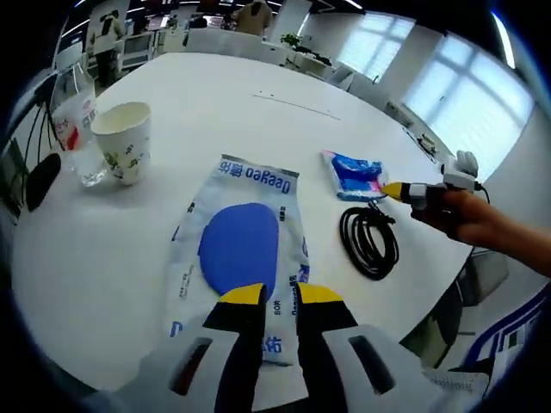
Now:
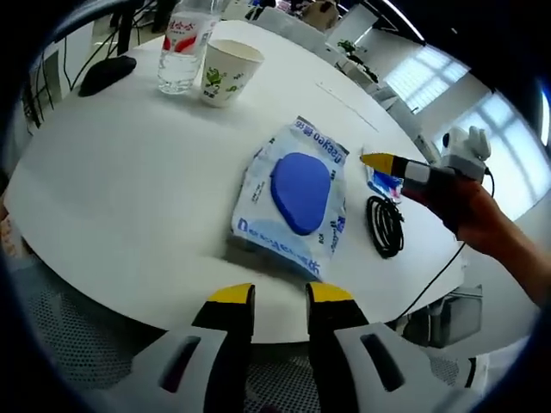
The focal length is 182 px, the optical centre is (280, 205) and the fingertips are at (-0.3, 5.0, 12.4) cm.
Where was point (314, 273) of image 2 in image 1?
[275, 351]
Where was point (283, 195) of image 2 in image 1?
[217, 273]
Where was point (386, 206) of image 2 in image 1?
[366, 213]
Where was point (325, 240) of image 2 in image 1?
[283, 308]
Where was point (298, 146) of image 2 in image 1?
[227, 198]
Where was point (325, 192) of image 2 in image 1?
[274, 242]
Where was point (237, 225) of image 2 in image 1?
[170, 334]
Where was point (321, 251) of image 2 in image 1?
[280, 323]
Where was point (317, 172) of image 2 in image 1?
[258, 221]
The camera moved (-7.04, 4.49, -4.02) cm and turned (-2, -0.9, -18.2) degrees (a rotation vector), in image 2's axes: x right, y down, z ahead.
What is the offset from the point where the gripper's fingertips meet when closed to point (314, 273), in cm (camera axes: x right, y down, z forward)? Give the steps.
Same point in image 1: (275, 351)
Lens distortion: too large to triangulate
Depth ≈ 15.7 cm
Right of the camera ≈ 3.1 cm
Down from the camera ≈ 6.2 cm
Offset = (right, down, depth) - fingertips = (3.1, 6.2, 15.7) - (-0.3, 5.0, 12.4) = (3.4, 1.2, 3.3) cm
Between the fingers? no
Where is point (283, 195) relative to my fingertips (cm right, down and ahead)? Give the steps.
Same point in image 1: (217, 273)
Lens distortion: too large to triangulate
Depth ≈ 17.9 cm
Right of the camera = (x - centre x) · depth / focal length = (283 - 280) · 17.9 / 182 = 0.3 cm
Down from the camera = (y - centre y) · depth / focal length = (195 - 205) · 17.9 / 182 = -1.0 cm
Offset = (right, down, depth) - fingertips = (0.3, -1.0, 17.9) - (-0.3, 5.0, 12.4) = (0.6, -6.0, 5.5) cm
Between the fingers? no
